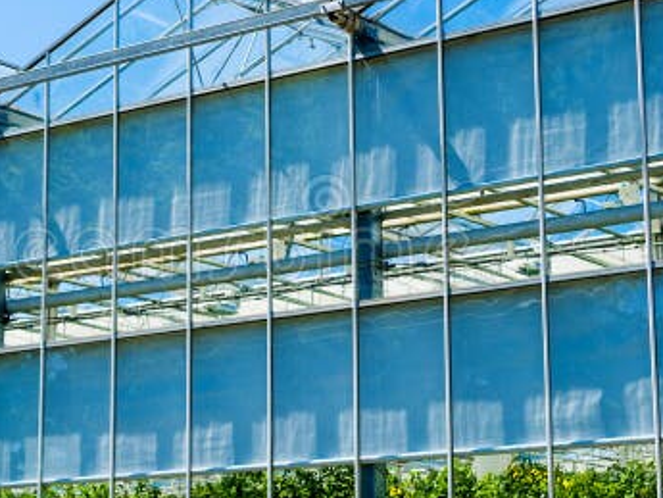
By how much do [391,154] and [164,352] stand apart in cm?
456

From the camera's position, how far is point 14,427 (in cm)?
2768

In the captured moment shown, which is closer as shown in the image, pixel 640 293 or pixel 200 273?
pixel 640 293

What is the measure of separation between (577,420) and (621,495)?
132 cm

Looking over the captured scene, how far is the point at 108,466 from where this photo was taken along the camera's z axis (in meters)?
26.5

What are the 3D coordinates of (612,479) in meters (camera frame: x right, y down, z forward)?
(3.55, 2.93, 23.25)

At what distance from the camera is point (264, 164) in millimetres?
25858

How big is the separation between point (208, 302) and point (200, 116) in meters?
2.80

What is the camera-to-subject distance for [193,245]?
2641cm

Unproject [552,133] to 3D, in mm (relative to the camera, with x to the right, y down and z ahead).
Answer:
(2840, -1488, 23473)

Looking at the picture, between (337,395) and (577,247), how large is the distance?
384cm

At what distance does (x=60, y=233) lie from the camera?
2798cm

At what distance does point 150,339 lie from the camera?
86.7 feet

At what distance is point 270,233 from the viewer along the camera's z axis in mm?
25594

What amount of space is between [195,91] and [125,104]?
1373mm

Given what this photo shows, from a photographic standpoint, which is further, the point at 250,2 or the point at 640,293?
the point at 250,2

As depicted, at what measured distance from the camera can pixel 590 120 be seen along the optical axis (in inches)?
914

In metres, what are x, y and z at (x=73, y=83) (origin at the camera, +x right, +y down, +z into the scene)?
(-4.10, -2.63, 28.49)

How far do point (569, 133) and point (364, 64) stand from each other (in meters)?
3.44

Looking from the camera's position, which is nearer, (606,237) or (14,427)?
(606,237)

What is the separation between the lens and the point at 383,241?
81.2 ft
